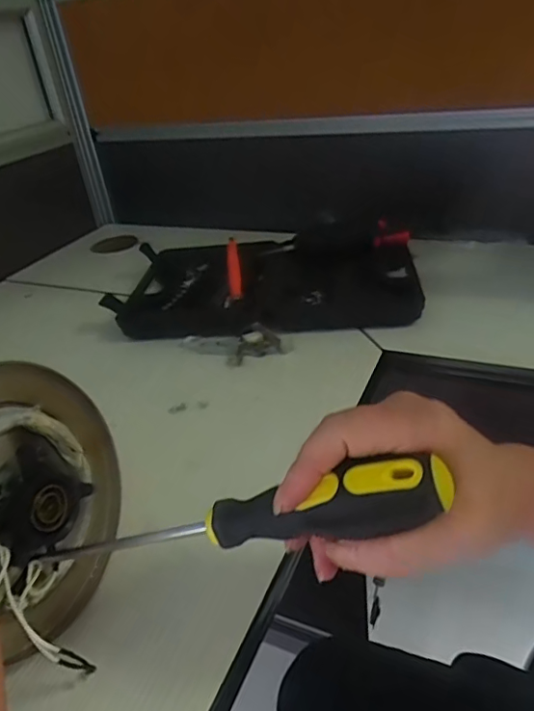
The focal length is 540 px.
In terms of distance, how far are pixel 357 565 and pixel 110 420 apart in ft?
1.110

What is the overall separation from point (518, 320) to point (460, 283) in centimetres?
8.5

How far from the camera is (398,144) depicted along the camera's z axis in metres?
0.694

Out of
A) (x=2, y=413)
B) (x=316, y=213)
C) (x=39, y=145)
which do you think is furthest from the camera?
(x=39, y=145)

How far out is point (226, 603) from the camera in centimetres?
30.3

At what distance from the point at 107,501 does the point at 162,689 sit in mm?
119

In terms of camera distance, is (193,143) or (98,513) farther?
(193,143)

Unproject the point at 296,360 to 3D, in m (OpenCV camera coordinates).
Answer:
(0.029, 0.005, 0.532)

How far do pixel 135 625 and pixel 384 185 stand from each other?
0.633m

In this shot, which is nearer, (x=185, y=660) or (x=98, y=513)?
(x=185, y=660)

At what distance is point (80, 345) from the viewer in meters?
0.615

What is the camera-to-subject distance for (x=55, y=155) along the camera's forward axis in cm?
92.4

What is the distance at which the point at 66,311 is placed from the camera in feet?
2.251

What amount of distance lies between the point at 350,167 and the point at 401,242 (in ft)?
0.508

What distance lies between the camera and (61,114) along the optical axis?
89.5cm

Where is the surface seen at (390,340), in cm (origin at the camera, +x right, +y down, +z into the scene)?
(12.4, -1.5, 53.9)

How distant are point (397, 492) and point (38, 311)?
0.615 m

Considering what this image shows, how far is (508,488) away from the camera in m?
0.219

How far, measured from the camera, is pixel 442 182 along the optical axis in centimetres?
71.1

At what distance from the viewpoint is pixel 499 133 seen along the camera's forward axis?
2.099ft

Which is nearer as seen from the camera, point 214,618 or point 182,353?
point 214,618

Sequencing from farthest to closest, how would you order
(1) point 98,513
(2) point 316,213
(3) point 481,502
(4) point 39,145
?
(4) point 39,145, (2) point 316,213, (1) point 98,513, (3) point 481,502

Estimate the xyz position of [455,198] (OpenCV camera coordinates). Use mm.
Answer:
(256, -213, 730)
